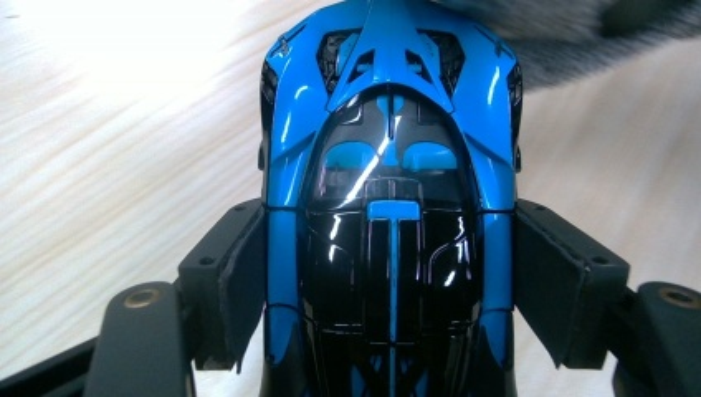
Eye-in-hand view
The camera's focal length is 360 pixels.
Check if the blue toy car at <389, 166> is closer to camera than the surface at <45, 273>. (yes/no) Yes.
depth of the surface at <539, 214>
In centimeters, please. 7.9 cm.
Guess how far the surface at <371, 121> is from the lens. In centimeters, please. 8.0 cm.
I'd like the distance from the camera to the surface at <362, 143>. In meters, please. 0.079 m.
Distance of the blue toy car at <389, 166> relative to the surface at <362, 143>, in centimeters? 0.8 cm.
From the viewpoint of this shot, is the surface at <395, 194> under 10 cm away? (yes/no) Yes.
